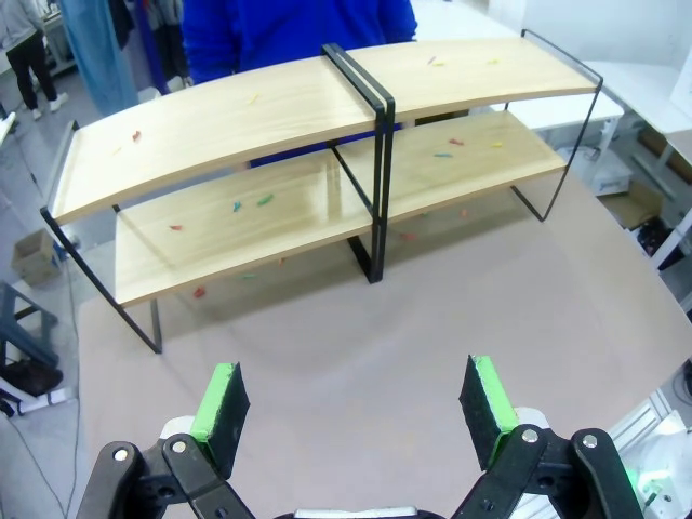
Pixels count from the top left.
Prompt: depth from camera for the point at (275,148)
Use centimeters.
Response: 41.2 centimeters.

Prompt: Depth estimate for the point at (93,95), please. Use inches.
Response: 82.8 inches.

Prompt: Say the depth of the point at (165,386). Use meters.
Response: 0.596 meters.

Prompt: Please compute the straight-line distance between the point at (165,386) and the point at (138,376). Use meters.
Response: 0.058 meters.

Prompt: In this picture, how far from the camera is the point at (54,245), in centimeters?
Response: 181.4 centimeters.

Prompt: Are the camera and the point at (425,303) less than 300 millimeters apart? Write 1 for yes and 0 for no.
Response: 0

